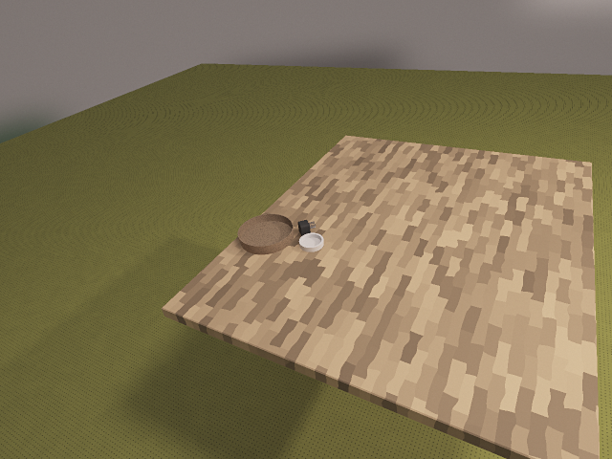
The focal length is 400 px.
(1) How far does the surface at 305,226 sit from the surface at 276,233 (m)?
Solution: 0.085
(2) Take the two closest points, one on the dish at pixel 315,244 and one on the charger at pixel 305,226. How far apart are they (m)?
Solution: 0.010
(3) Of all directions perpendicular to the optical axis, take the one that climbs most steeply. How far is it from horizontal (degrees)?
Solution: 55
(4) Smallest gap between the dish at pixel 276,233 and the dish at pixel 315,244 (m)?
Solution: 0.023
